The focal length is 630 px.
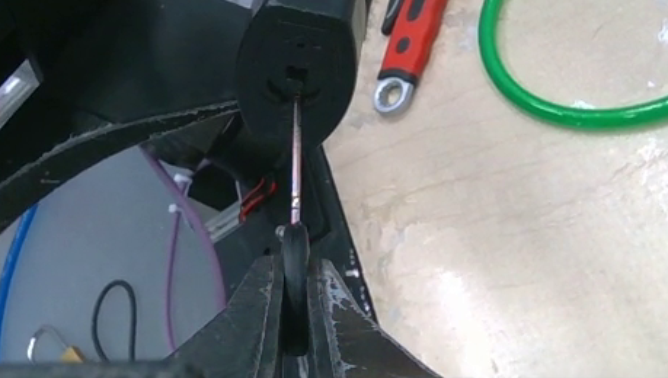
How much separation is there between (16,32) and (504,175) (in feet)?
1.050

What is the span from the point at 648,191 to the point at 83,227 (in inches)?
21.16

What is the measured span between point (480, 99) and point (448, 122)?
0.090ft

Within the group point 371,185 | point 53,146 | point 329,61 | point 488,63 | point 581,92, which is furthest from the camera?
point 371,185

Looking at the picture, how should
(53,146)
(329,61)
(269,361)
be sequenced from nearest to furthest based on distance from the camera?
1. (269,361)
2. (329,61)
3. (53,146)

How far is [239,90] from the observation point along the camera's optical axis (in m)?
0.160

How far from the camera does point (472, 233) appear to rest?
41.6 cm

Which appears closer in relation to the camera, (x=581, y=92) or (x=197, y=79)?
(x=197, y=79)

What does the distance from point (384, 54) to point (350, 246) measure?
15.2 centimetres

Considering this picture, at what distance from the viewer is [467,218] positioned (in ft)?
1.382

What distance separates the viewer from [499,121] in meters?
0.432

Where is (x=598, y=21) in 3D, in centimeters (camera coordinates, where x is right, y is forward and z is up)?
(17.3, 41.5, 11.0)

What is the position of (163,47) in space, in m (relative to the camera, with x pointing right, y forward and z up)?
(-0.052, 0.188, 0.043)

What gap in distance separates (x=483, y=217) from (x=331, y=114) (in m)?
0.272

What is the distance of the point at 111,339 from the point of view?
1.883 feet

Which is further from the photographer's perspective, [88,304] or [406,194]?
[88,304]

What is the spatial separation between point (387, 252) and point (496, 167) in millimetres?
95

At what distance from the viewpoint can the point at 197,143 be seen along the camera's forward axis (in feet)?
1.450

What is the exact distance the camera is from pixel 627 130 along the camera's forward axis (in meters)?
0.380

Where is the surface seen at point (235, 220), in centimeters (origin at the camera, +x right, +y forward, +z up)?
(-8.4, 53.5, -2.6)

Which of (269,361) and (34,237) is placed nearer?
(269,361)

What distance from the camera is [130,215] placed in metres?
0.621

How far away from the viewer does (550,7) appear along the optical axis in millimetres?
439
